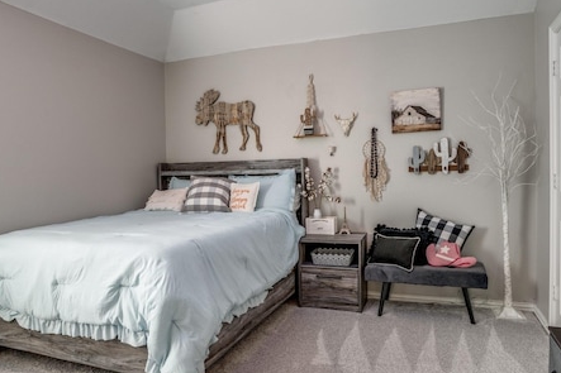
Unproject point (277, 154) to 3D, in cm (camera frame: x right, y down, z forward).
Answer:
(-3, -32, 419)

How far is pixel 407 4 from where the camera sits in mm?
3540

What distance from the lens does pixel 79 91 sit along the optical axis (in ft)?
11.2

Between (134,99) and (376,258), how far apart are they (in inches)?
107

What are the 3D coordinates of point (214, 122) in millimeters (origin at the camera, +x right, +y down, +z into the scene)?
(-696, -679, 4364)

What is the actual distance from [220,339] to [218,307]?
217mm

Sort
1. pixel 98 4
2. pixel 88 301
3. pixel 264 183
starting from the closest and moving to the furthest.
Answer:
pixel 88 301 → pixel 98 4 → pixel 264 183

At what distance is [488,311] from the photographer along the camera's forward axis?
3449 millimetres

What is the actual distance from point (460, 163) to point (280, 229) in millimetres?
1604

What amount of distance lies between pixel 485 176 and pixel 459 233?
1.73 ft

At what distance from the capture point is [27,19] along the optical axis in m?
2.95

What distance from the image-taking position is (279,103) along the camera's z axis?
415 cm

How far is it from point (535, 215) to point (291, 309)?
2.05 meters

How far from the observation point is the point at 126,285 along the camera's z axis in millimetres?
2023

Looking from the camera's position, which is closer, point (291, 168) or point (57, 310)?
point (57, 310)

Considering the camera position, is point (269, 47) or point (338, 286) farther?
point (269, 47)

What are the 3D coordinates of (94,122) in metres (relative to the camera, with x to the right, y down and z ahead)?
(-1.63, -0.57, 3.58)

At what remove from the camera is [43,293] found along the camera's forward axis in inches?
86.0

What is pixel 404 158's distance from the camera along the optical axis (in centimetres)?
377

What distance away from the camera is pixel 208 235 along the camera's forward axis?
248cm

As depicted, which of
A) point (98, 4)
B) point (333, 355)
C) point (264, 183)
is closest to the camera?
point (333, 355)

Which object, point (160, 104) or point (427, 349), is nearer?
point (427, 349)

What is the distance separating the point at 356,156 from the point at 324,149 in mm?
305
